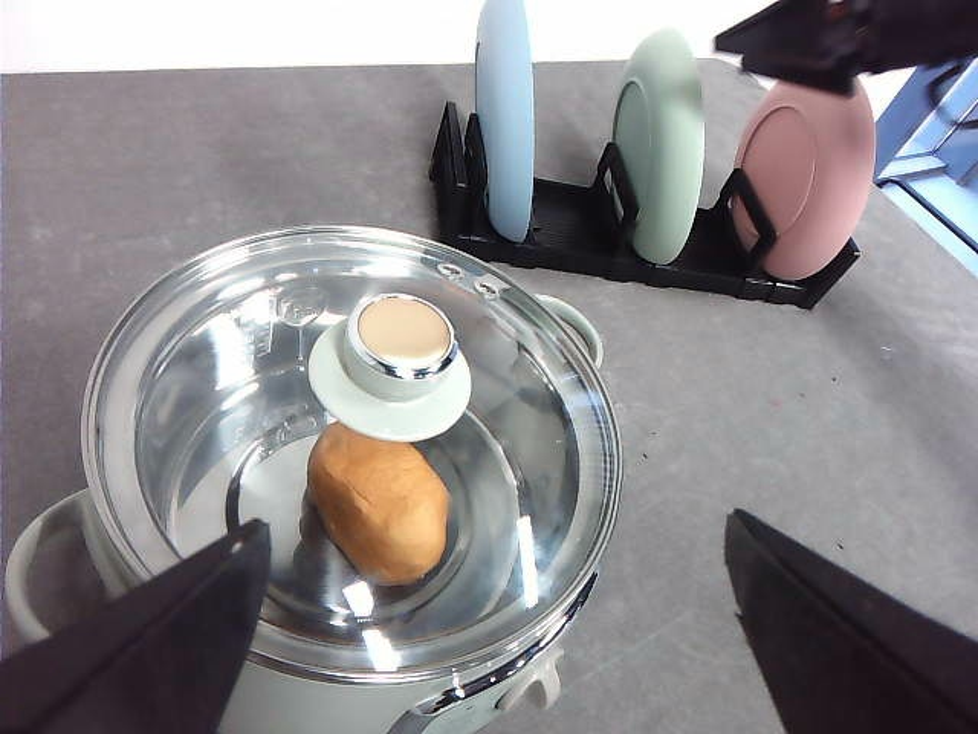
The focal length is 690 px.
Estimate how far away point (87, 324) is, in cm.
47.2
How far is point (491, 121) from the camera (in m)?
0.53
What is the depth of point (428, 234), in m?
0.64
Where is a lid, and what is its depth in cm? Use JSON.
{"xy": [205, 416], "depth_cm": 37.0}
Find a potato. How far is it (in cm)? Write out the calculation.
Location: (378, 496)
Endpoints: (324, 431), (432, 566)
Span in the image = sqrt((432 - 324)**2 + (566 - 431)**2) = 173 px
True span ~ 8.9 cm
Distance = focal length * true span / span in the image = 690 * 8.9 / 173 = 35.5 cm
